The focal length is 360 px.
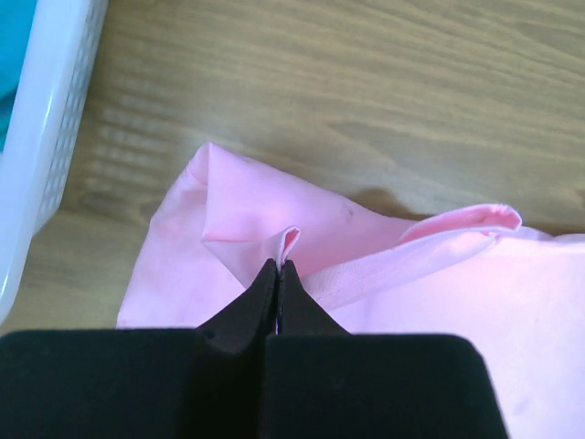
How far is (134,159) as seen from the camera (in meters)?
0.214

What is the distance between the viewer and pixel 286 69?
21.8 centimetres

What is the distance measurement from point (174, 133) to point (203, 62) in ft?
0.148

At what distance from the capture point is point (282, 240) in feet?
0.502

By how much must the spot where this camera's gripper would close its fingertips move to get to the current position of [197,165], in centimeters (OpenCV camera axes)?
(-5.0, -5.2, 5.8)

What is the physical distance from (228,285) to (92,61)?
5.79 inches

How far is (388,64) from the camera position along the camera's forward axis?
0.225 metres

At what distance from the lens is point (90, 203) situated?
21.4 cm

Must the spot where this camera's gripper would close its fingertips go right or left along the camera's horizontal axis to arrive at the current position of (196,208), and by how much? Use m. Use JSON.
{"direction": "left", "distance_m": 0.053}

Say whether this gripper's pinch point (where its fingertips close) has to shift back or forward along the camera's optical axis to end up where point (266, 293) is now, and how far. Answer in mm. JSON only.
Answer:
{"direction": "back", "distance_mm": 42}

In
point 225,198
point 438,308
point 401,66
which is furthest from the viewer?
point 438,308

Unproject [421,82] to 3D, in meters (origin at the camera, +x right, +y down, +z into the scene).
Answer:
(0.082, -0.091, 0.229)

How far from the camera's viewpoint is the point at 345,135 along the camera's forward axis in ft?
0.746

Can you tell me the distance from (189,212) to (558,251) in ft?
0.834

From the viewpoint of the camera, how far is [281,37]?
215 mm

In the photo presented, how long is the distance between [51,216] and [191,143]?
0.088 metres

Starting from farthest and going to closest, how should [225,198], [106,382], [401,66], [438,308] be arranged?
[438,308] > [401,66] > [225,198] > [106,382]

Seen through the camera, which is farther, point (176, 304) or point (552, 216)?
point (552, 216)

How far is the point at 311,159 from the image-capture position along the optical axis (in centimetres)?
22.7

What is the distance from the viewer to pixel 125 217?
0.218 m

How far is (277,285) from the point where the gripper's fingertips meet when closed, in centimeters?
3.1

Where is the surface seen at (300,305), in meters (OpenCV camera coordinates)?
(0.001, 0.022, 0.096)

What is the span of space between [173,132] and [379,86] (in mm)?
131

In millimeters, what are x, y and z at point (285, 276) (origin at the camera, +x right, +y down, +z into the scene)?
(-3, 18, 123)

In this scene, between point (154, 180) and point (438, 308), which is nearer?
point (154, 180)

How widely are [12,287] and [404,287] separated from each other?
0.690 ft

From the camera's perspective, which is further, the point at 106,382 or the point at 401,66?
the point at 401,66
